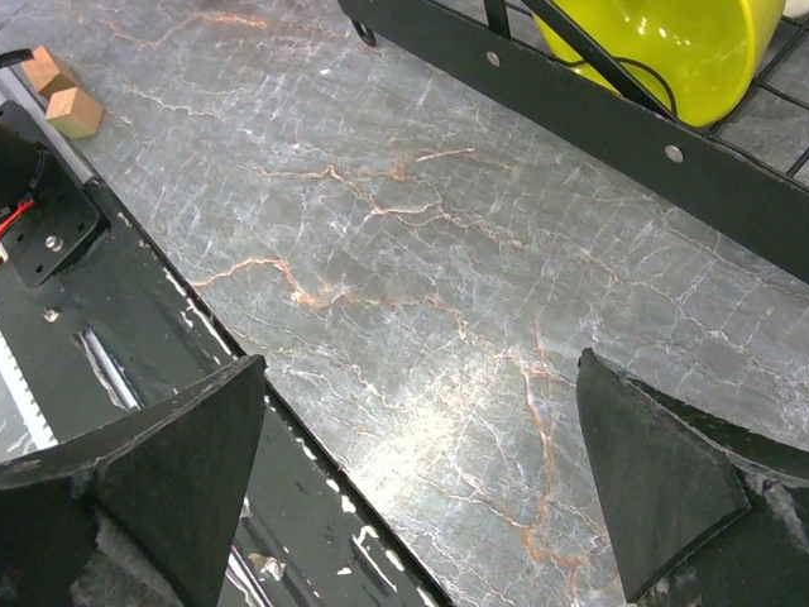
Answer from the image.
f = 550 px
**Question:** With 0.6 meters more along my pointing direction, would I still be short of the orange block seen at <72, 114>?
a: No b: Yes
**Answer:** a

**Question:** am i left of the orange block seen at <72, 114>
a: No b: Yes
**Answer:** a

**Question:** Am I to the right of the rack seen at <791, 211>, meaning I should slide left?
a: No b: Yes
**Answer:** a

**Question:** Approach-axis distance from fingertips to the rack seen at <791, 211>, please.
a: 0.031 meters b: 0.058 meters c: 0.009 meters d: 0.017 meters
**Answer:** b

